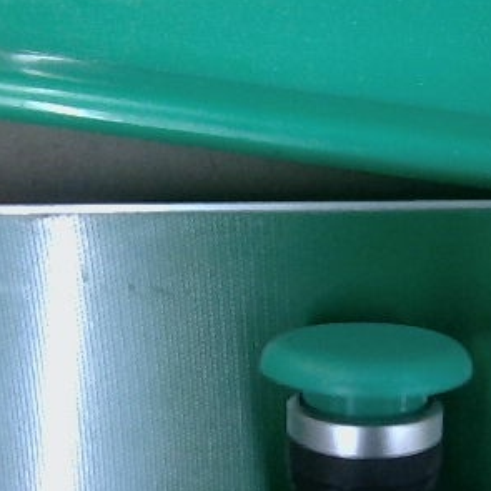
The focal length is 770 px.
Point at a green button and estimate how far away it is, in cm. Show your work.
Location: (353, 371)
Opposite edges: (262, 371), (471, 371)
Apparent size = 471 - 262 = 209 px
Actual size ~ 4.2 cm
Depth = focal length * actual size / apparent size = 770 * 4.2 / 209 = 15.5 cm
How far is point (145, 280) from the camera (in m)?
0.159
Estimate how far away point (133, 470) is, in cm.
16.5
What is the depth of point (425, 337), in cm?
15.7
